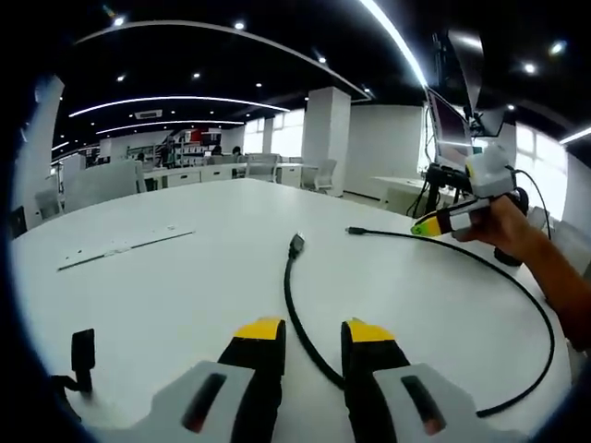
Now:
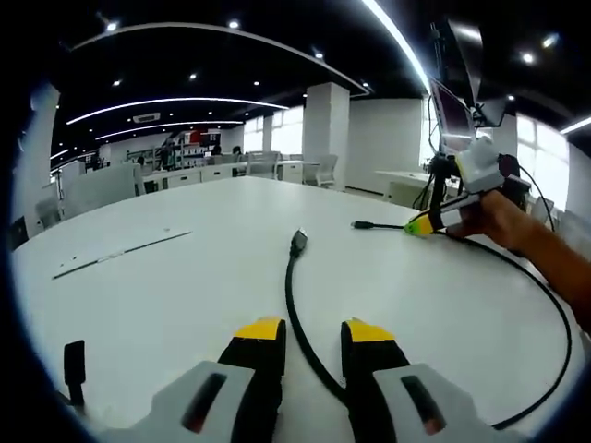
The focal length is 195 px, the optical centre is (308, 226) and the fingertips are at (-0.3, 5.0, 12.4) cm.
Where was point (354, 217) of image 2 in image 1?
[350, 222]
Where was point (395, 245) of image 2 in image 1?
[391, 251]
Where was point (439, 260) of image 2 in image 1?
[433, 266]
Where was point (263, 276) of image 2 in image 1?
[264, 276]
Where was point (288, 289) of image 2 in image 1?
[287, 290]
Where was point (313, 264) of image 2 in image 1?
[311, 266]
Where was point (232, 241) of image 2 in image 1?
[234, 242]
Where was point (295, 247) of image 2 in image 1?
[293, 249]
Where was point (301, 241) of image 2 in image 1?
[299, 244]
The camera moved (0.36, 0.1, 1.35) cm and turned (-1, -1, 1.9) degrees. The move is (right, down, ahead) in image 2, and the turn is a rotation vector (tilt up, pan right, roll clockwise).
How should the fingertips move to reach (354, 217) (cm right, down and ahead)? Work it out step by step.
In image 1: (350, 222)
Lens distortion: small
Corrected for the turn = (350, 222) rotated by (1, 1, -1.9) degrees = (353, 217)
Disparity in x = 353 - 354 = -1 px, too small to triangulate
Depth by eye ~ 35.6 cm
Right of the camera ~ 8.5 cm
Down from the camera ~ -1.8 cm
From the fingertips = (right, down, depth) - fingertips = (8.5, -1.8, 35.6) - (-0.3, 5.0, 12.4) = (8.8, -6.8, 23.2) cm
Is that point where the fingertips would close? no
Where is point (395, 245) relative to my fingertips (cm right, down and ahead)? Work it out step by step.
In image 1: (391, 251)
Lens distortion: small
Corrected for the turn = (391, 251) rotated by (1, 1, -1.9) degrees = (396, 245)
Disparity in x = 396 - 395 = 1 px, too small to triangulate
Depth by eye ~ 24.7 cm
Right of the camera ~ 11.9 cm
Down from the camera ~ 2.6 cm
From the fingertips = (right, down, depth) - fingertips = (11.9, 2.6, 24.7) - (-0.3, 5.0, 12.4) = (12.2, -2.4, 12.3) cm
Is that point where the fingertips would close? no
